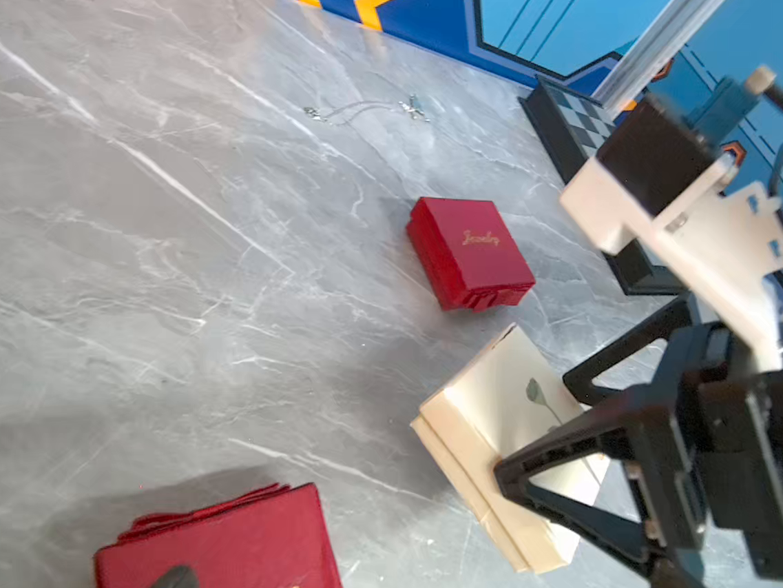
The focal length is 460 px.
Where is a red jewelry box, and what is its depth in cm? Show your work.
Pixel: (475, 268)
Opposite edges: (441, 198), (493, 304)
Apparent span = √((493 - 441)² + (304 - 198)²) = 118 px
True span ≈ 9.3 cm
Distance from the camera = focal length × true span / apparent span = 460 × 9.3 / 118 = 36.3 cm
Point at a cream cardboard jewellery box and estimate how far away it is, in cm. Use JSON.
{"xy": [503, 400], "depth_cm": 22.6}
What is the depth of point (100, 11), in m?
0.338
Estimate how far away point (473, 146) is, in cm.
53.0
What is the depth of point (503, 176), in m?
0.532
